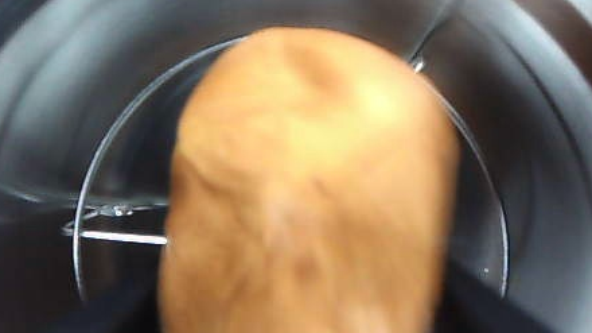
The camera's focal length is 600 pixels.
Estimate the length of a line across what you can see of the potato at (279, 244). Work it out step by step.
True size ≈ 4.4 cm
Opposite edges: (167, 231), (443, 263)
Size in the image = sqrt((443 - 167)^2 + (263 - 231)^2) = 278 px
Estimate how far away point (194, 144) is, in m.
0.09
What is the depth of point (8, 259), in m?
0.12
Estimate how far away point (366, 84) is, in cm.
9.5
